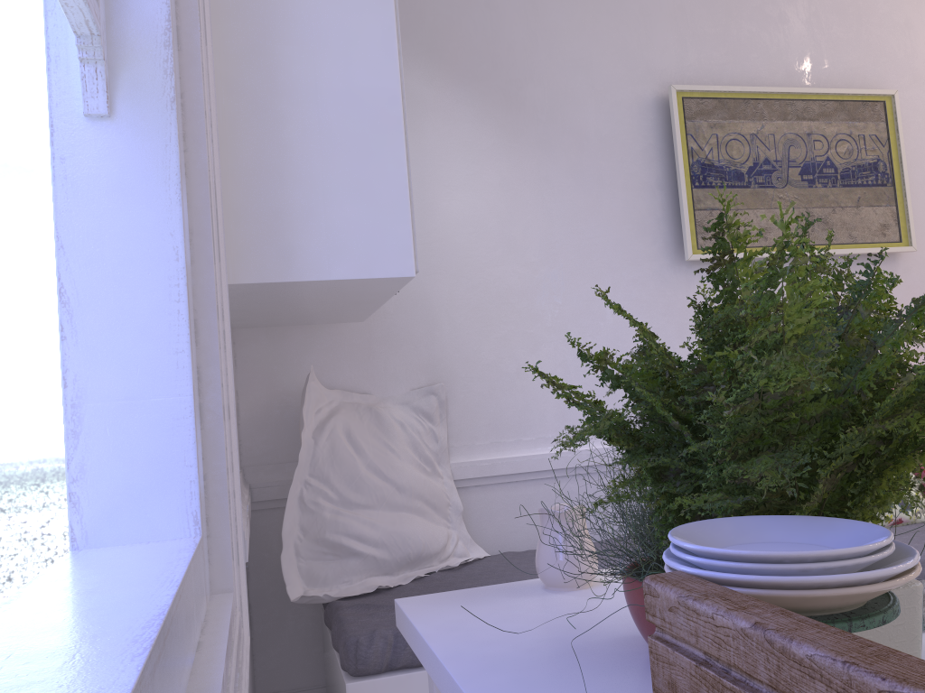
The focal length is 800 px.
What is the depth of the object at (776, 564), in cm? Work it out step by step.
Opposite edges: (661, 556), (921, 569)
Real size ≈ 17.9 cm
Apparent size = √((921 - 661)² + (569 - 556)²) = 260 px
Depth = focal length × real size / apparent size = 800 × 17.9 / 260 = 55.1 cm
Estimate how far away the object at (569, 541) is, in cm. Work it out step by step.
Opposite edges: (562, 504), (562, 590)
Real size ≈ 16.0 cm
Apparent size = 590 - 504 = 86 px
Depth = focal length × real size / apparent size = 800 × 16.0 / 86 = 148.8 cm
